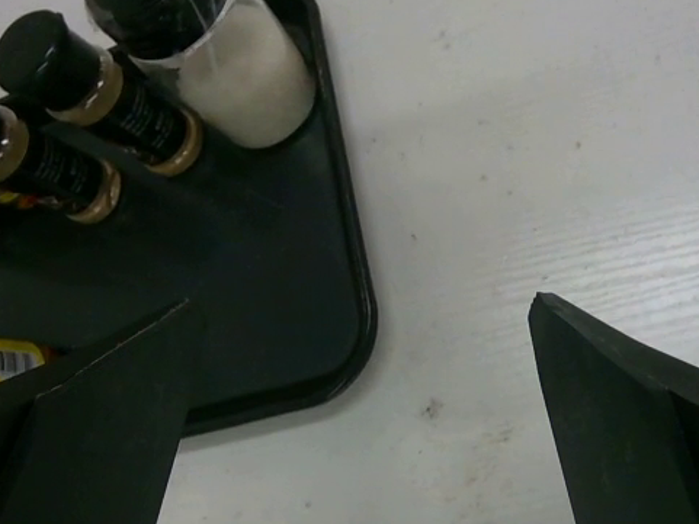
Question: Would the surface at (457, 391) be more than 50 cm from the camera in this shot? True or false?
Answer: false

Question: Which one is closer to the lens, the surface at (584, 12) or the surface at (669, 205), in this image?
Answer: Comparing how far the surface at (584, 12) and the surface at (669, 205) are from the camera, the nearer is the surface at (669, 205).

Question: If you measured from the camera, how much farther would the surface at (128, 320) be than the surface at (137, 9)? Roughly is fine.
Answer: Behind the surface at (137, 9), at a greater camera distance, sits the surface at (128, 320), by 10 cm.

Question: I want to know how far the surface at (512, 436) is from the camera. Roughly is fine.
Answer: The surface at (512, 436) has a depth from the camera of 24 cm.

Question: What depth does the camera see the surface at (547, 266) at? Roughly is fine.
Answer: From the viewpoint of this photo, the surface at (547, 266) is 25 cm away.

Question: Kindly provide the distance between the surface at (457, 391) and the surface at (584, 12). Roughly is fine.
Answer: The distance from the surface at (457, 391) to the surface at (584, 12) is 19 cm.

